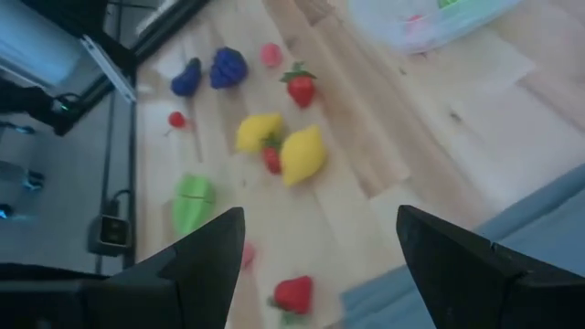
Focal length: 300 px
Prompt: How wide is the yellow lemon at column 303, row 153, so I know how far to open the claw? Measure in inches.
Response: About 2 in.

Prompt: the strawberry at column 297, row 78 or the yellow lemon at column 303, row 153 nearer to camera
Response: I'd say the yellow lemon.

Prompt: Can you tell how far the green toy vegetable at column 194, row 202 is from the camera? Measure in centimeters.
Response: 35 cm or so.

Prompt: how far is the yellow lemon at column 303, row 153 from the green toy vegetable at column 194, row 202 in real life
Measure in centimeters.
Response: 15 cm

